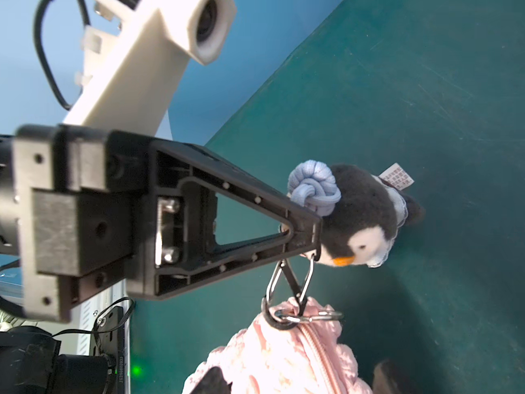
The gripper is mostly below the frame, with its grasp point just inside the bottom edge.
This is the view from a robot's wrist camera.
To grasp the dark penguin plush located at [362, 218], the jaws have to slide right.
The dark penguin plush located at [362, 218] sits 16.1 cm from the camera.
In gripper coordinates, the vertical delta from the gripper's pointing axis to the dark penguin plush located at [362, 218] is 2.2 cm up.
